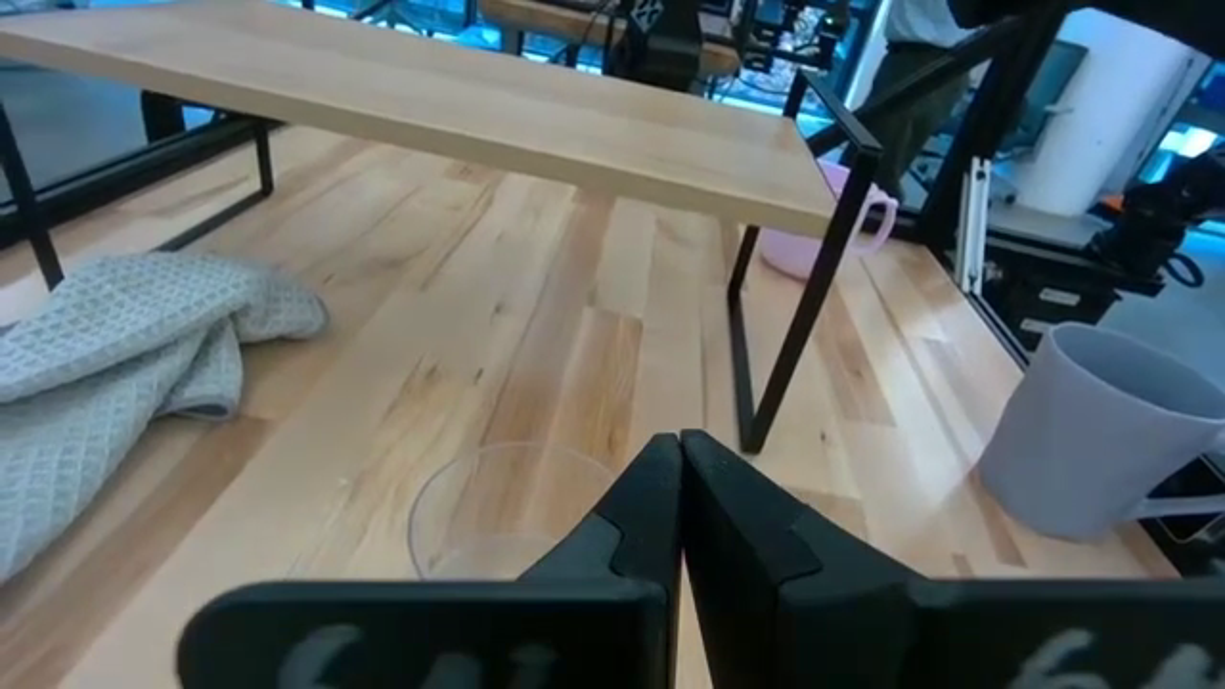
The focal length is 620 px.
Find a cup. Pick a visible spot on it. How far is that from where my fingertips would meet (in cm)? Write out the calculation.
Where the fingertips would meet: pixel (675, 459), depth ≈ 11.0 cm
Cup: pixel (1113, 418), depth ≈ 31.0 cm
Ahead = object depth − fingertip depth = 31.0 − 11.0 = 20.0 cm
Right of the fingertips ≈ 24.0 cm
Down from the fingertips ≈ 1.5 cm
Distance = √(ahead² + right² + down²) = √(20.0² + 24.0² + 1.5²) = 31.3 cm
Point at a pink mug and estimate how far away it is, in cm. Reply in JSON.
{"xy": [789, 261], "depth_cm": 57.4}
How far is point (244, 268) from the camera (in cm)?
33.3
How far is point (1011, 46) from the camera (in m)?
0.621
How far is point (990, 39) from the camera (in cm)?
61.9
